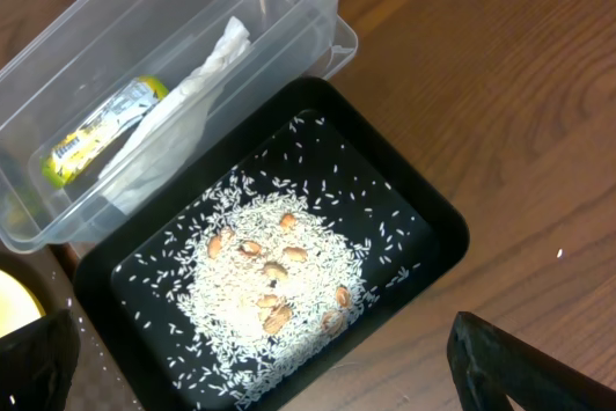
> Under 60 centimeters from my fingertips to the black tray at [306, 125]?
Yes
